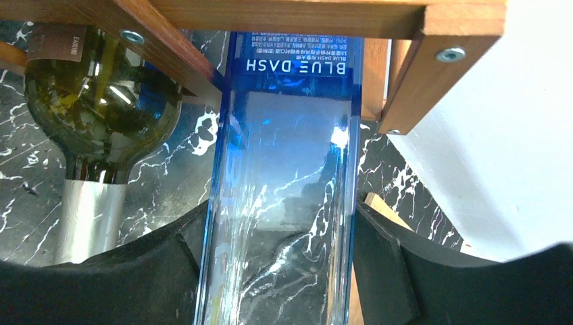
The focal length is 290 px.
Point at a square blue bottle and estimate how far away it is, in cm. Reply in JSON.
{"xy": [277, 261], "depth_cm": 11.8}
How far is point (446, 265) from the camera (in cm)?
6.0
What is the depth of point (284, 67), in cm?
13.2
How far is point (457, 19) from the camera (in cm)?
7.7
